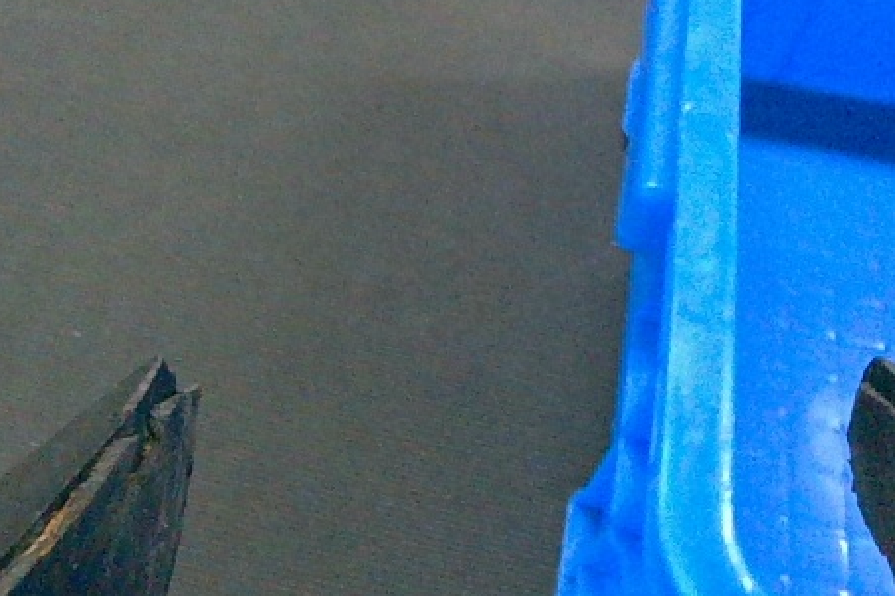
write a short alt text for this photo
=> a wrist camera view of a gripper straddling the side of a blue plastic container.
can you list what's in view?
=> there's a blue plastic bin, a dark grey surface and two black gripper fingertips.
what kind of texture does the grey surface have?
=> fine, faint ridges
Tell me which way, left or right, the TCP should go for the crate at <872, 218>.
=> right
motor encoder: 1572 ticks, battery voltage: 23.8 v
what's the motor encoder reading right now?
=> the motor encoder reads 1572 ticks.
